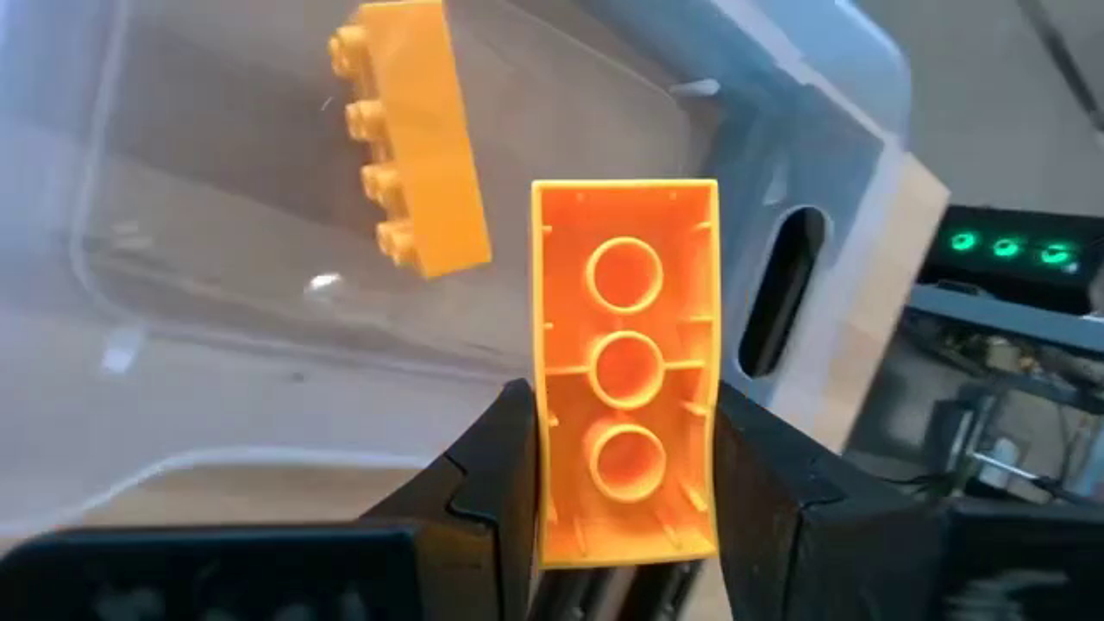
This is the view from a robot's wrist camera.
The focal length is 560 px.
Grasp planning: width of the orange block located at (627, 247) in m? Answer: 0.030 m
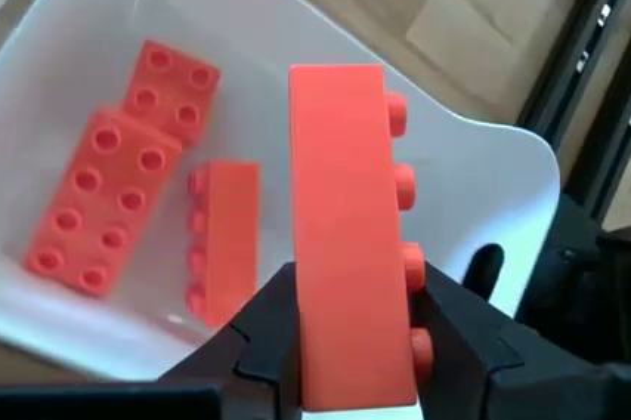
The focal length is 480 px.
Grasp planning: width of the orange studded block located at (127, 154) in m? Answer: 0.032 m
